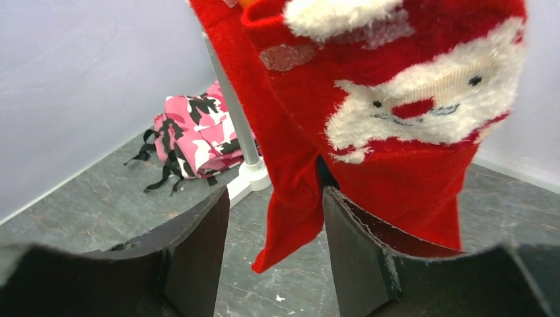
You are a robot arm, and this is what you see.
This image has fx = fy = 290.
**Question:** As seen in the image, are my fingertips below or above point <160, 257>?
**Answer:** above

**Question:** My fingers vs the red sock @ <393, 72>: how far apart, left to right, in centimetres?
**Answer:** right: 3.6 centimetres

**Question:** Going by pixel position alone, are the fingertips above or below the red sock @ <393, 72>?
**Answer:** below

